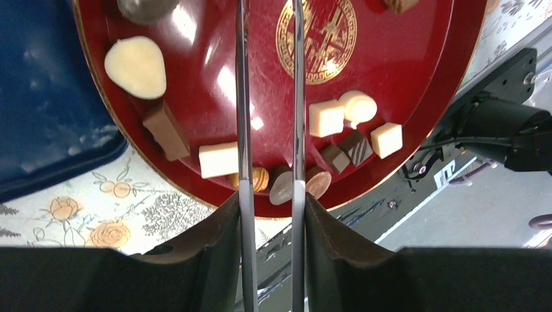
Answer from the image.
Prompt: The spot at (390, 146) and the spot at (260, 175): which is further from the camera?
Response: The spot at (390, 146)

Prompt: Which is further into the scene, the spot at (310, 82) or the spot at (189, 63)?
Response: The spot at (310, 82)

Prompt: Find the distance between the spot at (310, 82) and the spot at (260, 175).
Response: ~8.5 cm

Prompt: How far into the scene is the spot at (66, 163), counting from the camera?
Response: ~18.2 cm

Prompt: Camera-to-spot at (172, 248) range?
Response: ~7.2 cm

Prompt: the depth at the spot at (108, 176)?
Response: ~19.8 cm

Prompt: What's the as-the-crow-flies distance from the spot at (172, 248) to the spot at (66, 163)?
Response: ~15.7 cm

